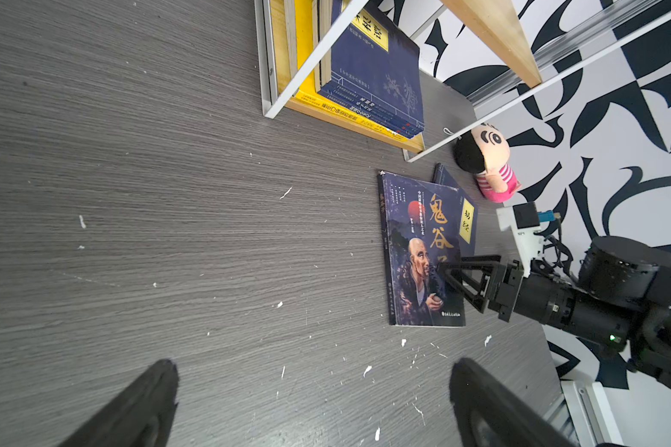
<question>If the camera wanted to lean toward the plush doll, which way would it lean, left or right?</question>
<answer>right</answer>
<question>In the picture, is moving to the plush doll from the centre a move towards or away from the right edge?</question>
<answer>towards</answer>
